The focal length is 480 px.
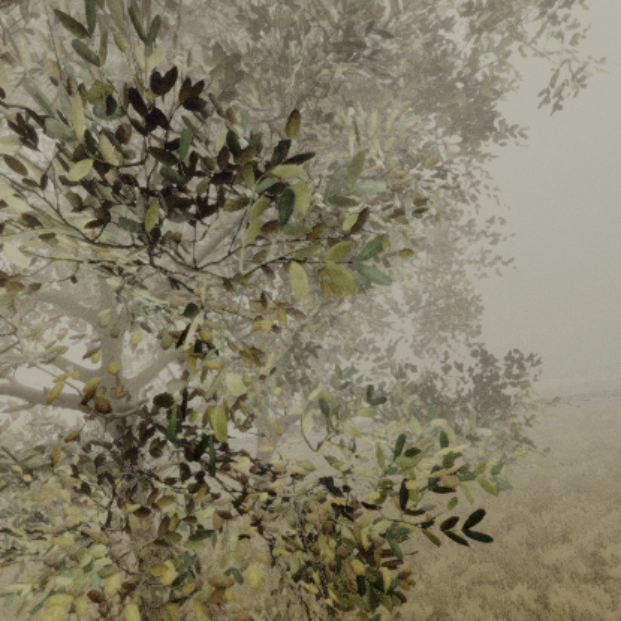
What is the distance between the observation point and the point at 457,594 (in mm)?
7833

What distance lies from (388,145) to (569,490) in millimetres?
12143

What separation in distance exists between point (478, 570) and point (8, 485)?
23.9 feet

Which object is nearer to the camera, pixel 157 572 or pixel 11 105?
pixel 11 105

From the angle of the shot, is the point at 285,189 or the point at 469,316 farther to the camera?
the point at 469,316

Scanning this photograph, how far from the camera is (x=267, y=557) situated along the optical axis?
3431 mm

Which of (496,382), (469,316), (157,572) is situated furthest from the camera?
(469,316)

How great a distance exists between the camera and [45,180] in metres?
2.30

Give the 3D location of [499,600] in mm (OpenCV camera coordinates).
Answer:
(2702, 4259, 7508)

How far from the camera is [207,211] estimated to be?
7.84 ft

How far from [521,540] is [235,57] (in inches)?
370

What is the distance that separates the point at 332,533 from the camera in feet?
12.5

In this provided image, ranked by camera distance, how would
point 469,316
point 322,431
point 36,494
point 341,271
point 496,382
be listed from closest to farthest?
point 341,271 → point 36,494 → point 496,382 → point 469,316 → point 322,431

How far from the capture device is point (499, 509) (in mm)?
11608

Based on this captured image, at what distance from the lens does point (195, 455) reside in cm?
201

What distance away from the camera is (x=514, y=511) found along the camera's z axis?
11865mm

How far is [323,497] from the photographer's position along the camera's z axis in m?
3.83

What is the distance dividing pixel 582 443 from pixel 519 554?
10.3 meters

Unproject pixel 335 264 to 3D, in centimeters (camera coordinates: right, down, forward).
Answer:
(9, -20, 203)

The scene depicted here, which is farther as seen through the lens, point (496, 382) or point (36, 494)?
point (496, 382)

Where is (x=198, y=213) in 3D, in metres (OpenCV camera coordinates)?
(-0.56, -0.48, 2.30)

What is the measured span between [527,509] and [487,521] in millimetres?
2472

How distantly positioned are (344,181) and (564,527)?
28.8ft
